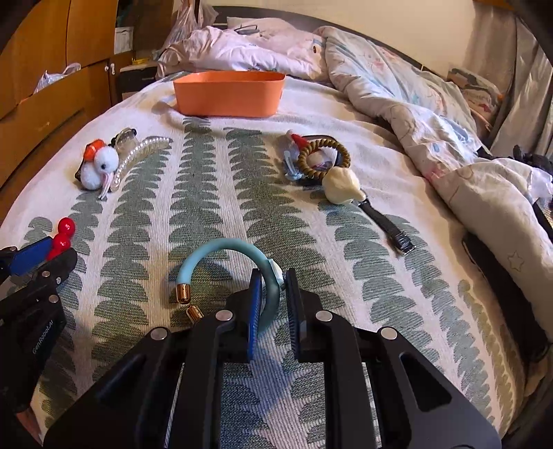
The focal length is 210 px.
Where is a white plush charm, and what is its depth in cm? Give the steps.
Position in the image: (340, 183)
Endpoints: (332, 166), (348, 203)
Span in the image = √((348 − 332)² + (203 − 166)²) = 40 px
Actual span ≈ 3.4 cm
Depth = focal length × actual span ÷ span in the image = 210 × 3.4 ÷ 40 = 17.9 cm
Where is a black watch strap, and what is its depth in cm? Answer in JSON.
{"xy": [402, 242], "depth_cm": 16.4}
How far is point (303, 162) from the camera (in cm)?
21.3
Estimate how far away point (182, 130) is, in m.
0.281
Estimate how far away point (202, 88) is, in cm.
28.3
